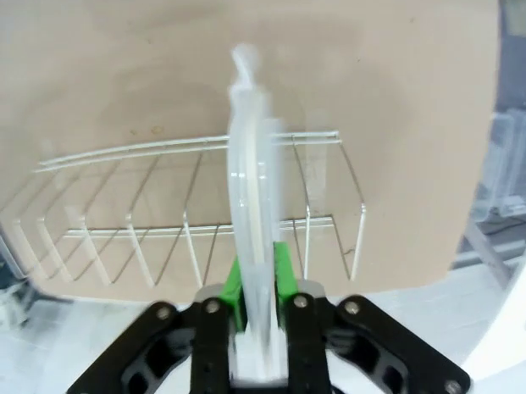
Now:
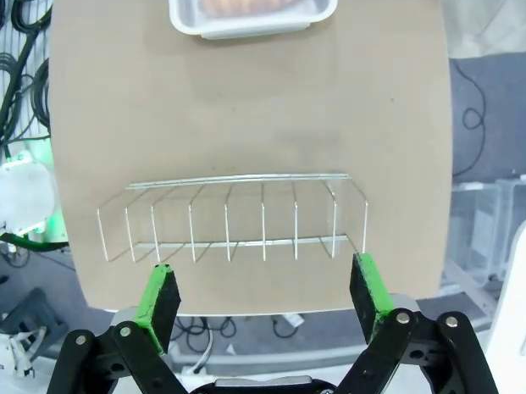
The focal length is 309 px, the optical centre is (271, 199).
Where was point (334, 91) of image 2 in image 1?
[314, 3]
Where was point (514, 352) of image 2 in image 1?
[517, 327]
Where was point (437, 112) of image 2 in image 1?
[477, 46]
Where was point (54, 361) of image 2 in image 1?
[51, 303]
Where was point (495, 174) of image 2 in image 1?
[507, 102]
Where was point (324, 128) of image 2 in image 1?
[298, 62]
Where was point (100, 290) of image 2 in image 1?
[45, 277]
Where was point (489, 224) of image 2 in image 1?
[497, 155]
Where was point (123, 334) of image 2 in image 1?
on the gripper
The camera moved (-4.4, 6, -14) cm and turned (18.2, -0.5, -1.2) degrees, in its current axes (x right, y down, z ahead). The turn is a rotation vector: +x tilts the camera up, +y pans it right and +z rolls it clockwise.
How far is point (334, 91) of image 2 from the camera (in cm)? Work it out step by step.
Same point in image 1: (314, 3)
Lens distortion: too large to triangulate
Depth by eye ≈ 37.4 cm
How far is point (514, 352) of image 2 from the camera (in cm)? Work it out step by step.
Same point in image 1: (517, 327)
Lens distortion: too large to triangulate
Depth by eye ≈ 49.1 cm
